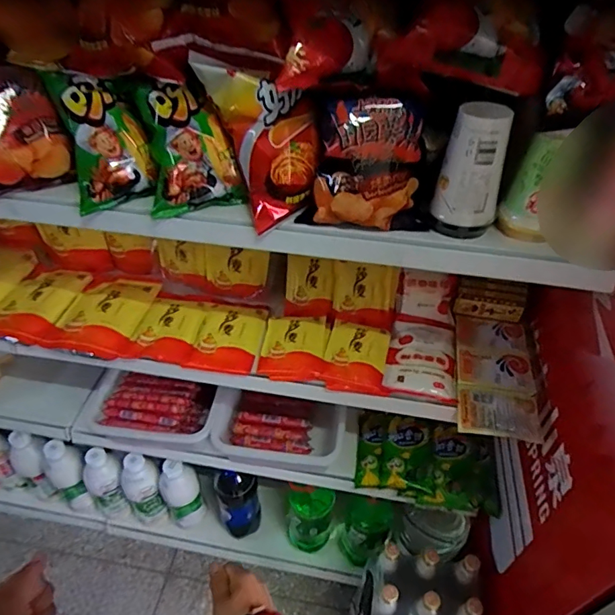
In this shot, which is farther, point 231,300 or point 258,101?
point 231,300

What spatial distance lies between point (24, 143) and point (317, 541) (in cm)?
106.5

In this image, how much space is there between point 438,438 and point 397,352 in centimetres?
26.6

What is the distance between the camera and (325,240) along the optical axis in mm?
573

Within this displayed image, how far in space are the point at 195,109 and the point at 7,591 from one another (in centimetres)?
58.0

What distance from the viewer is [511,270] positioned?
55.7cm

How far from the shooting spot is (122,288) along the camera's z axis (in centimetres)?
96.3

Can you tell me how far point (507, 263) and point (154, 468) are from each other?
39.02 inches

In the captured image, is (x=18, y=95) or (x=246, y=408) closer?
(x=18, y=95)

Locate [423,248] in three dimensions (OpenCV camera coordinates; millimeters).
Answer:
(140, -71, 566)

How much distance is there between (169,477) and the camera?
1148 millimetres

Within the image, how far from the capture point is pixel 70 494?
1288mm

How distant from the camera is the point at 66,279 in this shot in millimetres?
989

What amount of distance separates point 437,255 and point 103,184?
17.23 inches

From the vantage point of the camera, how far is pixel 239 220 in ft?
1.974

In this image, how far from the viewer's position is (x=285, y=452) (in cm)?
92.2

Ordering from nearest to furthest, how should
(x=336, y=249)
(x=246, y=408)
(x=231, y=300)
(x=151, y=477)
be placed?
(x=336, y=249)
(x=231, y=300)
(x=246, y=408)
(x=151, y=477)

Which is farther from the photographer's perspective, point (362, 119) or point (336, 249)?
point (336, 249)

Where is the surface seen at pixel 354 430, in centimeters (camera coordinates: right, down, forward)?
(10.6, 27.4, 105.3)

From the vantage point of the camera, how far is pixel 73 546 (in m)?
1.450

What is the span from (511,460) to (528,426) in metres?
0.221

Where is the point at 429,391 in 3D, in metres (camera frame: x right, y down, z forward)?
(0.193, 0.132, 0.745)

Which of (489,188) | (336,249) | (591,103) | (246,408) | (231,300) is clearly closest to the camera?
(591,103)
